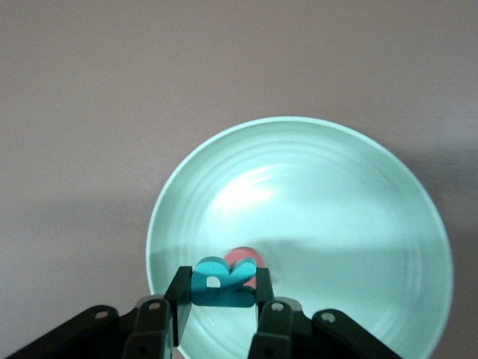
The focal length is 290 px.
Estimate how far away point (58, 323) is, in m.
0.27
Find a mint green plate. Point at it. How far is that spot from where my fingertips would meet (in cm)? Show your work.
Where the fingertips would meet: at (223, 292), depth ≈ 16.4 cm
Mint green plate: at (344, 226), depth ≈ 20.0 cm
Ahead = object depth - fingertip depth = 20.0 - 16.4 = 3.6 cm
Right of the fingertips ≈ 8.2 cm
Down from the fingertips ≈ -3.2 cm
Straight-line distance = √(ahead² + right² + down²) = √(3.6² + 8.2² + (-3.2)²) = 9.5 cm
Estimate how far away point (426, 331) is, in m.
0.17
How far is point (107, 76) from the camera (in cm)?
24.8
